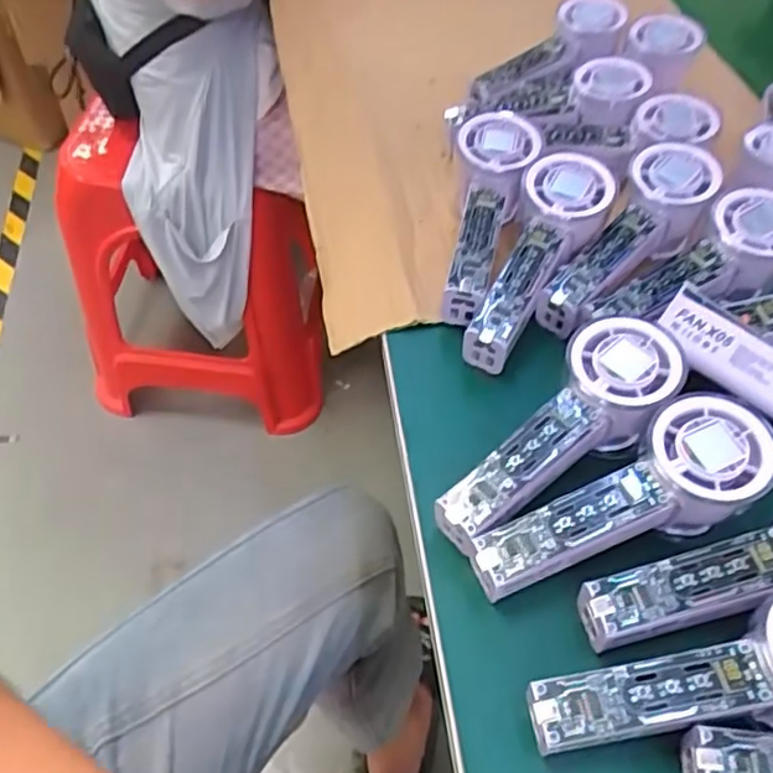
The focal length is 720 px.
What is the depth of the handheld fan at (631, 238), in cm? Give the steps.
Edge pixels: (696, 146), (563, 339)
Physical span ≈ 14.8 cm
Span in the image = √((696 − 563)² + (339 − 146)²) = 234 px
Distance from the camera = focal length × physical span ÷ span in the image = 720 × 14.8 ÷ 234 = 45.5 cm
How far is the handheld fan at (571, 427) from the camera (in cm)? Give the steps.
Edge pixels: (657, 326), (462, 554)
Physical span ≈ 15.3 cm
Span in the image = √((657 − 462)² + (554 − 326)²) = 300 px
Distance from the camera = focal length × physical span ÷ span in the image = 720 × 15.3 ÷ 300 = 36.7 cm
